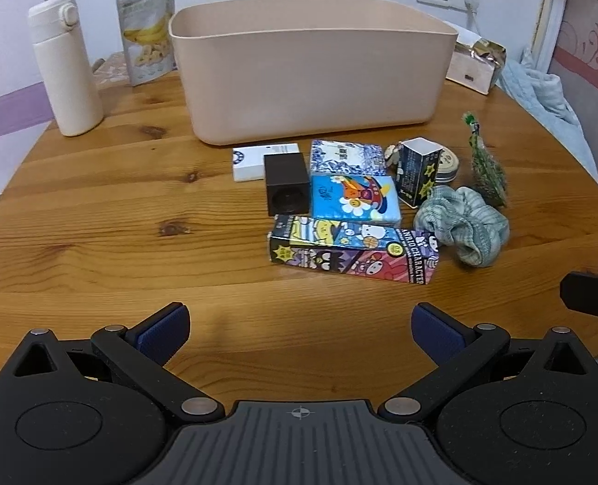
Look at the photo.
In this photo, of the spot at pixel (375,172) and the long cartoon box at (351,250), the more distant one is the spot at pixel (375,172).
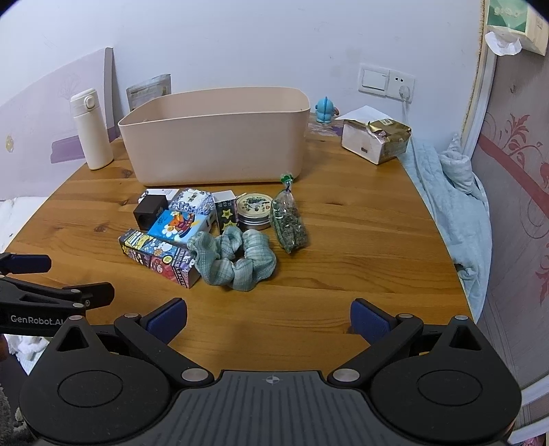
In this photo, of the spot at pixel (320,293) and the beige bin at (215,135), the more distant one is the beige bin at (215,135).
